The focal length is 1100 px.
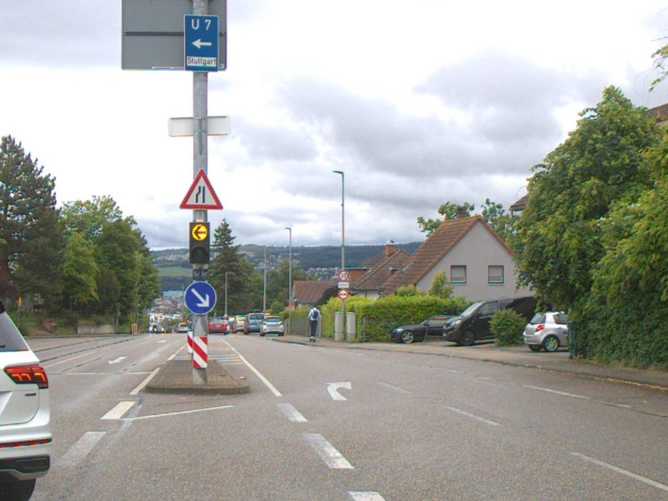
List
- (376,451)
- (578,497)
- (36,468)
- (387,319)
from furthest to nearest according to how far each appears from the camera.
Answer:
1. (387,319)
2. (376,451)
3. (578,497)
4. (36,468)

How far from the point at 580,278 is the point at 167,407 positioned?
19.2 metres

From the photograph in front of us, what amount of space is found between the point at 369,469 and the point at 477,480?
1105mm

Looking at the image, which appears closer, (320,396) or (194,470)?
(194,470)

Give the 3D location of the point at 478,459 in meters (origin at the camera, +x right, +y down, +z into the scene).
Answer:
(1.47, 2.03, 11.26)

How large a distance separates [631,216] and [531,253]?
5267 mm

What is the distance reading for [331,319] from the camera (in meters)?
66.9

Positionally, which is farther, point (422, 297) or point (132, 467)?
point (422, 297)

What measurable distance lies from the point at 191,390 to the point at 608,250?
13.1 metres

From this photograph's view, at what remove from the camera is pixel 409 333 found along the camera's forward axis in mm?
55074

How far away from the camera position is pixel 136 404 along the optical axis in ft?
56.3

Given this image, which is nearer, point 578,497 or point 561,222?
point 578,497

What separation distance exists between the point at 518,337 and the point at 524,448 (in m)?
34.6

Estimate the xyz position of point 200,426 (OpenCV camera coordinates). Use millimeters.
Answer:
(-1712, 2156, 14002)

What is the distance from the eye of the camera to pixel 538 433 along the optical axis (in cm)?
1397

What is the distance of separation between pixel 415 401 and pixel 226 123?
6298 mm

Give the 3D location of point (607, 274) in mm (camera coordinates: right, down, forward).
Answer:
(6817, 577, 28061)

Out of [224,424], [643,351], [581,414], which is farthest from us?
[643,351]

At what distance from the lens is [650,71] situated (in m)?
26.7

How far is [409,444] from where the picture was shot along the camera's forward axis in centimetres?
1237

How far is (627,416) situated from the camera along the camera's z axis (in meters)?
16.7

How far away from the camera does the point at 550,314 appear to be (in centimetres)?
4159

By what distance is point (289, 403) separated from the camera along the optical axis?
1766cm
